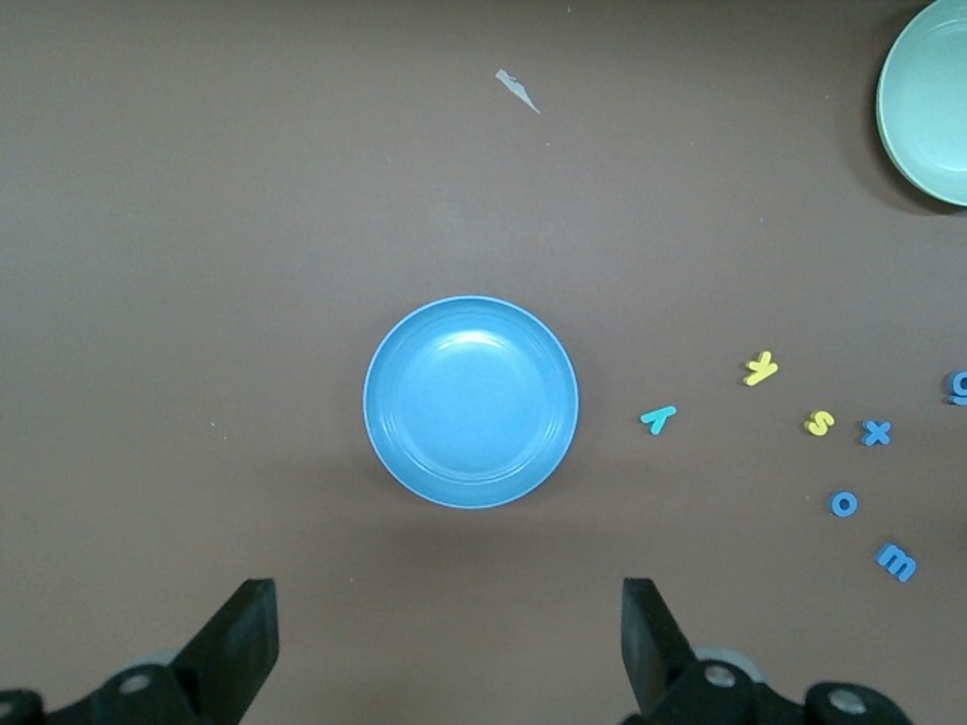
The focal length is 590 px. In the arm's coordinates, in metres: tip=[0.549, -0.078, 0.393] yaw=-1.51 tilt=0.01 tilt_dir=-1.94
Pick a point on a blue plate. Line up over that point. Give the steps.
Blue plate: pixel (472, 384)
Where the gripper would land: (475, 397)
Offset right in the picture: about -0.002 m
Offset up in the picture: about 0.012 m
Picture right, in the arm's axes = (cos(yaw), sin(yaw)) = (cos(-1.51), sin(-1.51)) = (0.061, -0.998)
Picture up, in the arm's axes = (-sin(yaw), cos(yaw)) = (0.998, 0.061)
Move = offset right * picture right + offset up * picture up = -0.002 * (0.061, -0.998) + 0.012 * (0.998, 0.061) = (0.012, 0.003) m
Target = tip + move = (0.549, -0.078) + (0.012, 0.003) = (0.561, -0.075) m
Distance to move = sqrt(0.012^2 + 0.003^2) = 0.012 m
Lined up already (within 0.02 m)? 0.012 < 0.02, so yes
